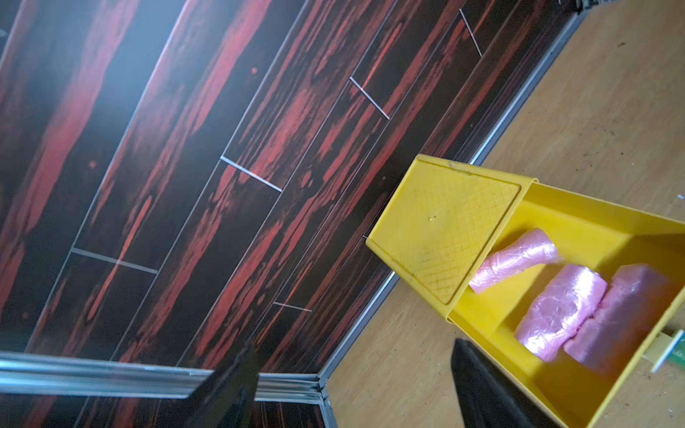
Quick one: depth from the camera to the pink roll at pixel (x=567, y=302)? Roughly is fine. Somewhere near 24 cm.
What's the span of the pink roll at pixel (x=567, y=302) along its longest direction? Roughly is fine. 10 cm or so.
